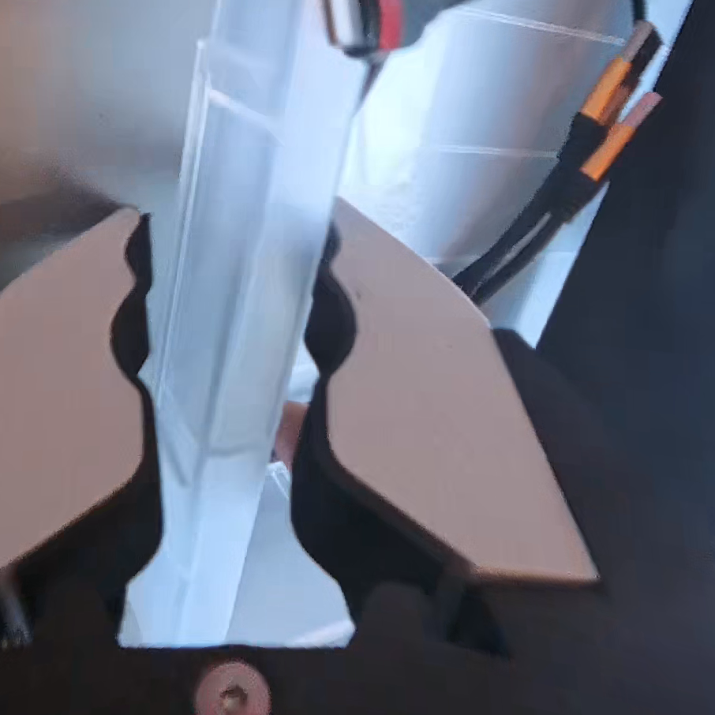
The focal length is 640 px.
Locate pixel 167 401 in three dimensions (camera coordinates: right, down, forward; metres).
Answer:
(-0.042, 0.008, 0.135)

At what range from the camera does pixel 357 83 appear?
92mm

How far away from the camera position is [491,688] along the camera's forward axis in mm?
58

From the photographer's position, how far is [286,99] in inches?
3.50

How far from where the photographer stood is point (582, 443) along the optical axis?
8.5cm

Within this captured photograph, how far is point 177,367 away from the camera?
0.129 m

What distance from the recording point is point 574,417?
88mm

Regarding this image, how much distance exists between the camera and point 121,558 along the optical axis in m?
0.073

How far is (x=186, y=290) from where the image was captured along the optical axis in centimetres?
12.4

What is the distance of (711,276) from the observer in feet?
0.622
